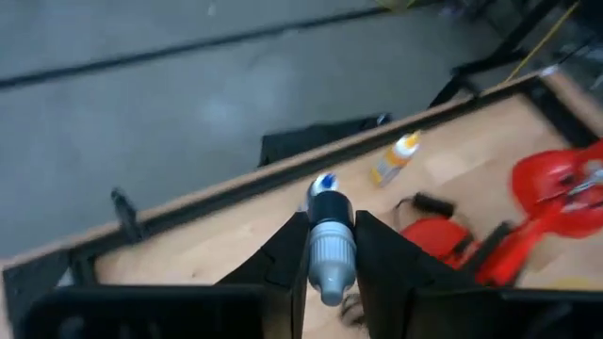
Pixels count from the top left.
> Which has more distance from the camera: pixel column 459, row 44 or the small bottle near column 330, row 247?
pixel column 459, row 44
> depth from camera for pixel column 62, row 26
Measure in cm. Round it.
156
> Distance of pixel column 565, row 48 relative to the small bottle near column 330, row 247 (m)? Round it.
3.15
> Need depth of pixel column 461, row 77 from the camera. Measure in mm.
619
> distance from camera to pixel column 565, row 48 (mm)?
2312
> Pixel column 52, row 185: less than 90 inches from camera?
yes
